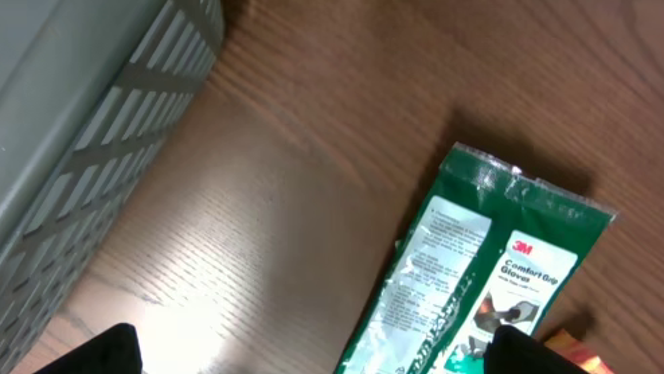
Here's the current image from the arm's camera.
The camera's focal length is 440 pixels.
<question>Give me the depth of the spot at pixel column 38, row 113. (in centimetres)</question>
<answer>The spot at pixel column 38, row 113 sits about 13.3 cm away.</answer>
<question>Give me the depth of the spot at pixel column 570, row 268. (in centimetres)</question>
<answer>The spot at pixel column 570, row 268 sits about 35.8 cm away.</answer>
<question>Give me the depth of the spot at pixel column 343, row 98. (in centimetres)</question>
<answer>The spot at pixel column 343, row 98 sits about 36.5 cm away.</answer>
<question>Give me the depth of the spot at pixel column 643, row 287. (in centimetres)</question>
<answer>The spot at pixel column 643, row 287 sits about 40.2 cm away.</answer>
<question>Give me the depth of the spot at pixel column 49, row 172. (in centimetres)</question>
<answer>The spot at pixel column 49, row 172 sits about 14.2 cm away.</answer>
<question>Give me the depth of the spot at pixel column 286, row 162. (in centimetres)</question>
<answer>The spot at pixel column 286, row 162 sits about 36.9 cm away.</answer>
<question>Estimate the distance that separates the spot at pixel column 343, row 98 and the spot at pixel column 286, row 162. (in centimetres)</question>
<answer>About 7.0 cm, straight-line.</answer>
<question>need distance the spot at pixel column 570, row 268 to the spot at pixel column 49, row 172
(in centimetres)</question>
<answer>roughly 36.6 cm</answer>
